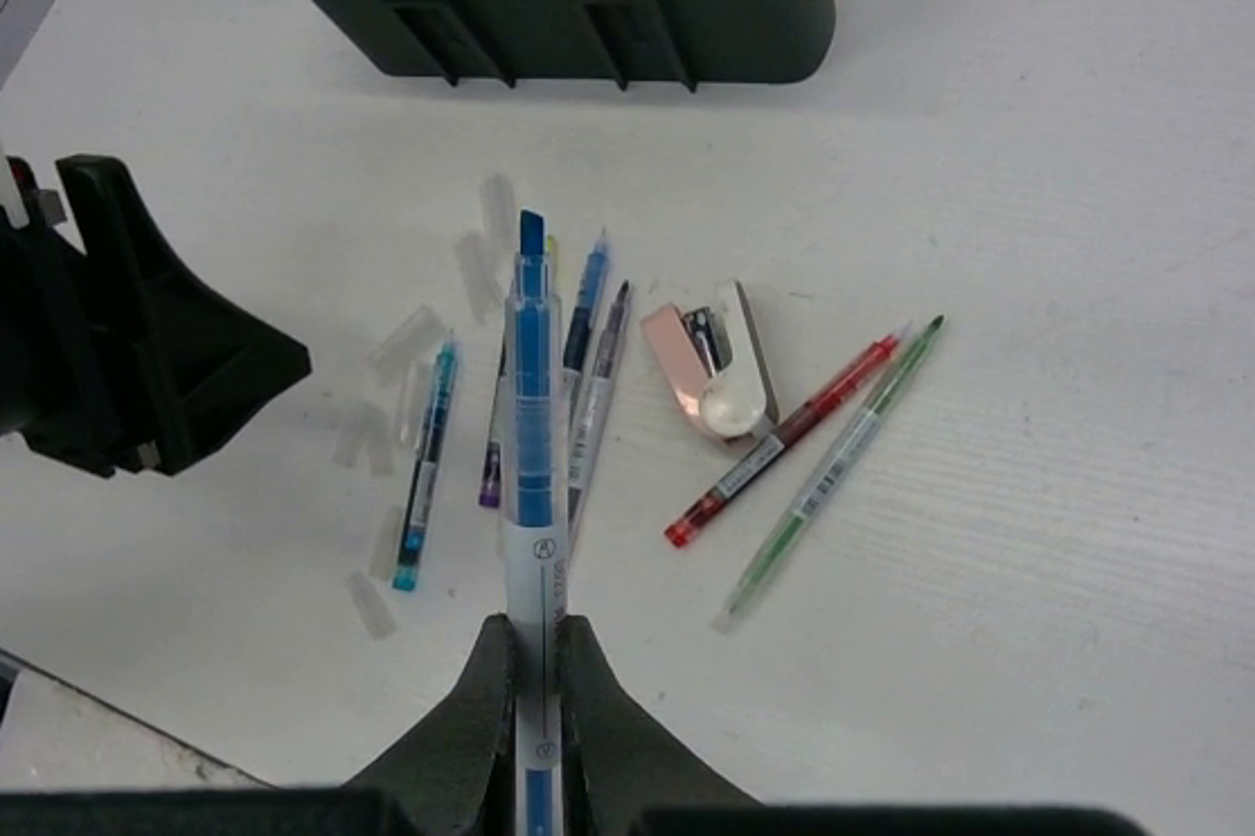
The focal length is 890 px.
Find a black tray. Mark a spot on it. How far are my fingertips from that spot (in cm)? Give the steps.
Where the fingertips would meet: at (543, 607), depth ≈ 14.9 cm
Black tray: at (557, 3), depth ≈ 35.6 cm
Ahead = object depth - fingertip depth = 35.6 - 14.9 = 20.7 cm
Right of the fingertips ≈ 0.4 cm
Down from the fingertips ≈ -21.9 cm
Total distance = √(ahead² + right² + down²) = √(20.7² + 0.4² + (-21.9)²) = 30.1 cm
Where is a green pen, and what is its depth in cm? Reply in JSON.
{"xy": [832, 478], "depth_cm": 33.6}
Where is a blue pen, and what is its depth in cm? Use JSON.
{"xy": [530, 395], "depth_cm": 12.4}
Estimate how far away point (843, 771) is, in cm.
32.4
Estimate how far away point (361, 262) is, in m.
0.44
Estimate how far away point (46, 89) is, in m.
0.56
